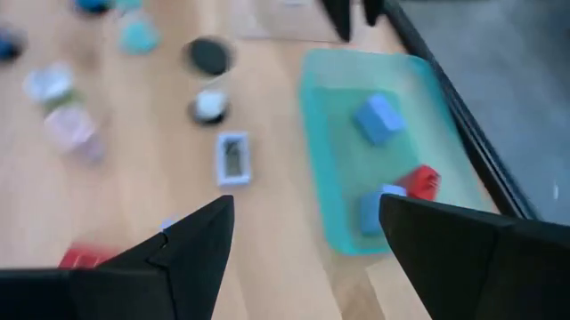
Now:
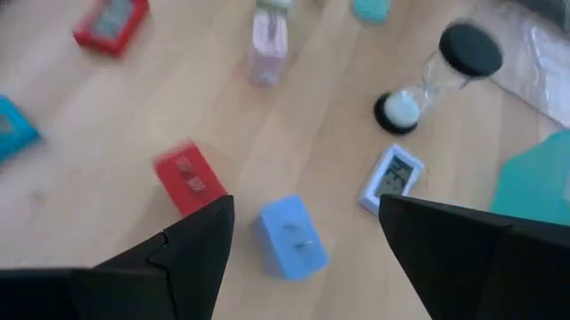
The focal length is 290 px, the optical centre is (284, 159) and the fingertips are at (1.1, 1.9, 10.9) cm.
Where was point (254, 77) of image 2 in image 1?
[85, 162]
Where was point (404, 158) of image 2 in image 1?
[233, 138]
